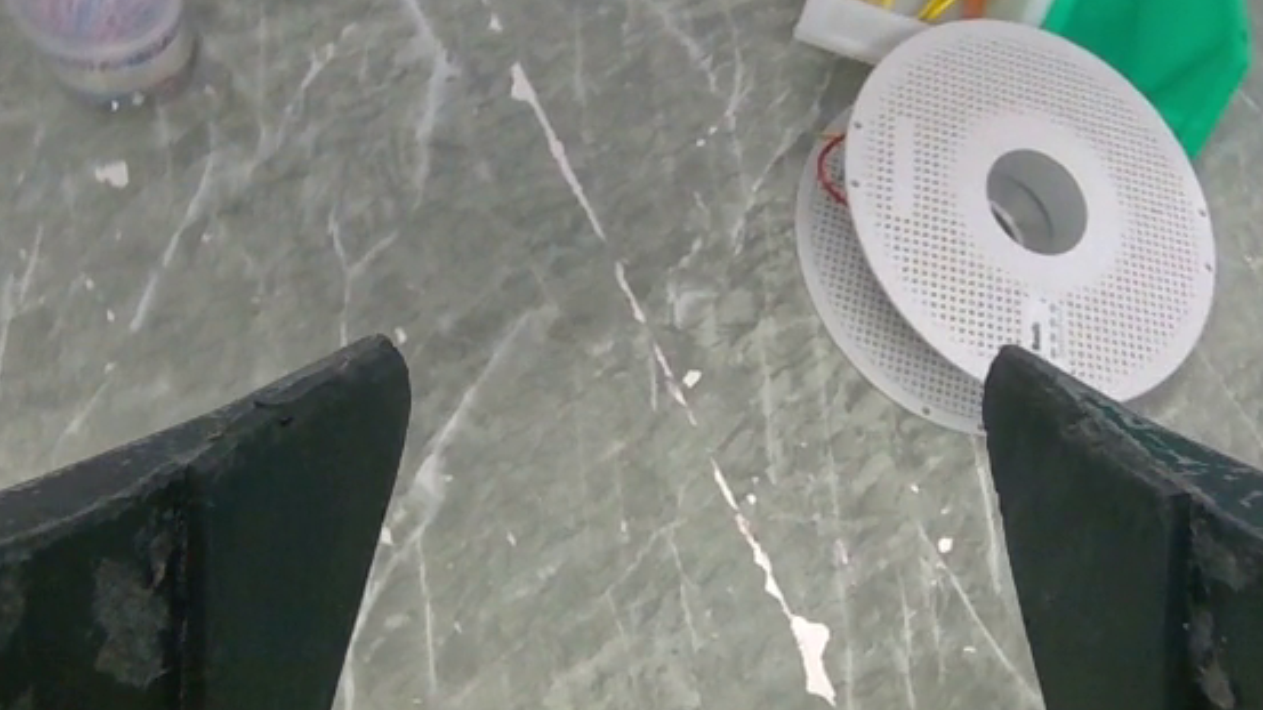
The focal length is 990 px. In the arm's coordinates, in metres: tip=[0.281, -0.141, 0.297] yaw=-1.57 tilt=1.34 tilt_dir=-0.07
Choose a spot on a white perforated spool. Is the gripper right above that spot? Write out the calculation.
White perforated spool: at (987, 90)
Going straight down, the gripper lands at: (507, 572)
Offset right in the image ≈ 0.199 m
Offset up in the image ≈ 0.227 m
Image right, in the arm's axes = (cos(yaw), sin(yaw)) = (cos(-1.57), sin(-1.57)) = (0.001, -1.000)
Image up, in the arm's axes = (-sin(yaw), cos(yaw)) = (1.000, 0.001)
Move = offset right · image right + offset up · image up = 0.199 · (0.001, -1.000) + 0.227 · (1.000, 0.001) = (0.227, -0.199) m
Target = tip + move = (0.281, -0.141) + (0.227, -0.199) = (0.508, -0.340) m
Length of the move = √(0.227² + (-0.199)²) = 0.302 m
Lined up (within 0.02 m)? 0.302 ≥ 0.02, so no
